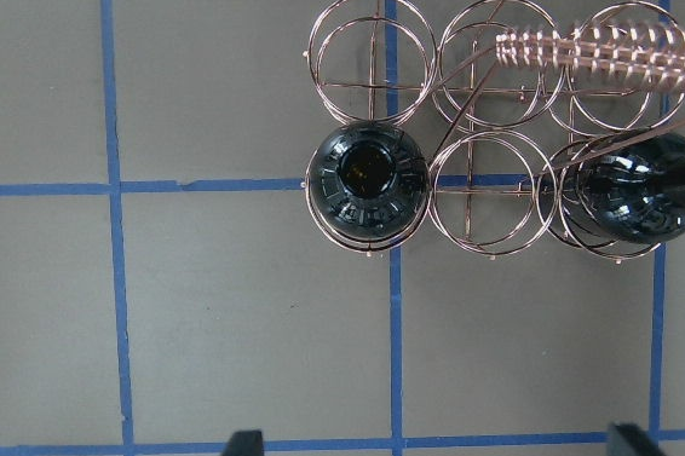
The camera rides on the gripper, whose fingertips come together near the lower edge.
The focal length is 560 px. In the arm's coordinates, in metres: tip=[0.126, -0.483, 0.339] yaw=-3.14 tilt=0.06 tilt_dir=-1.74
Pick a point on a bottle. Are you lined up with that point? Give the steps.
Bottle: pixel (644, 192)
Going straight down, the gripper lands at: (401, 284)
Error right in the picture ≈ 0.136 m
Error up in the picture ≈ 0.074 m
Picture right, in the arm's axes = (cos(yaw), sin(yaw)) = (cos(-3.14), sin(-3.14)) = (-1.000, -0.002)
Picture up, in the arm's axes = (-sin(yaw), cos(yaw)) = (0.002, -1.000)
Move = error right · picture right + error up · picture up = 0.136 · (-1.000, -0.002) + 0.074 · (0.002, -1.000) = (-0.136, -0.074) m
Goal = tip + move = (0.126, -0.483) + (-0.136, -0.074) = (-0.010, -0.557) m
Length of the move = √((-0.136)² + (-0.074)²) = 0.155 m
Lined up (within 0.02 m)? 0.155 ≥ 0.02, so no
